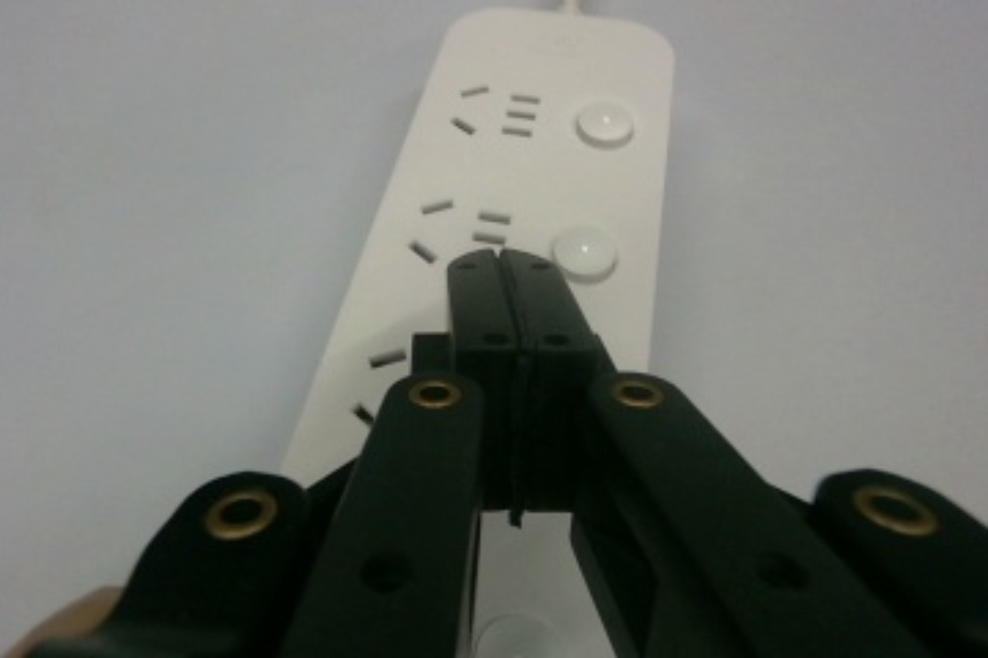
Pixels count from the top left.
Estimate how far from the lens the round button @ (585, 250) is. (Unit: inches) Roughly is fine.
5 in.
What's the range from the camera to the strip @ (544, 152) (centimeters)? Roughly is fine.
16 cm.
